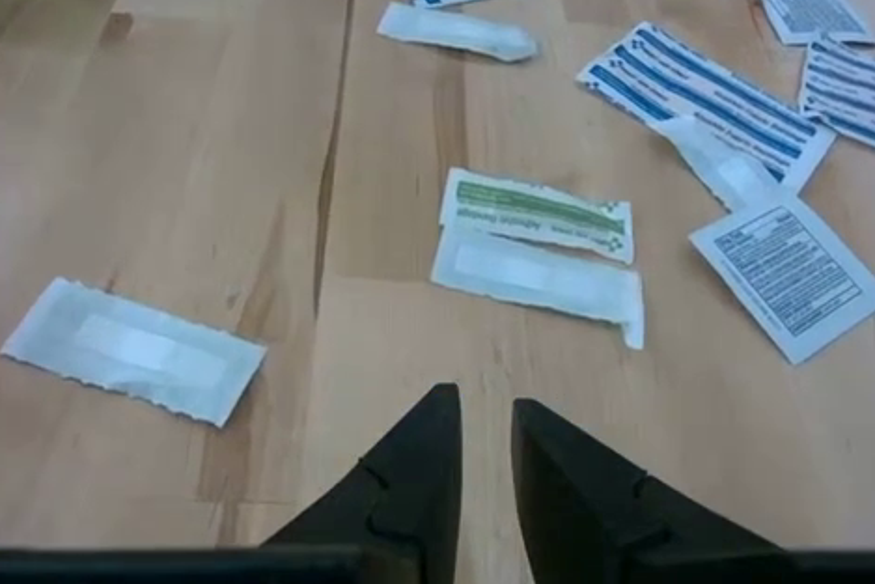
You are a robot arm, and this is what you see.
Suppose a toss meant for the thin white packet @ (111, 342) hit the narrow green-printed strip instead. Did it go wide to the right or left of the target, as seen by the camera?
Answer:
right
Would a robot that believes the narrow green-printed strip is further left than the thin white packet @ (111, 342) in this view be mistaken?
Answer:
yes
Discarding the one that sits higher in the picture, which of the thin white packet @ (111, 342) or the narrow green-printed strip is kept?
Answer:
the thin white packet
